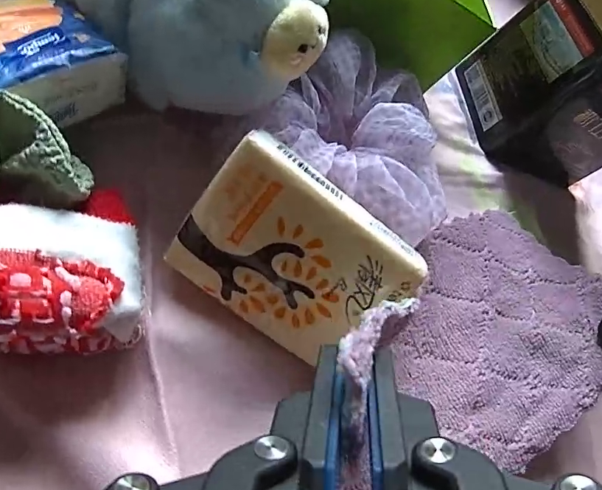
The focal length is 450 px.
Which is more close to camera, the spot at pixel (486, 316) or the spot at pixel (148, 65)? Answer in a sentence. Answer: Between the spot at pixel (486, 316) and the spot at pixel (148, 65), the one that comes first in depth is the spot at pixel (148, 65).
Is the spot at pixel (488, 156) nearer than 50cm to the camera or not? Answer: yes
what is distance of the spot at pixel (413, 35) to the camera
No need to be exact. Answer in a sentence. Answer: The range from the camera to the spot at pixel (413, 35) is 24cm.
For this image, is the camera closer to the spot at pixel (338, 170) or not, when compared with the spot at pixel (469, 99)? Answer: yes
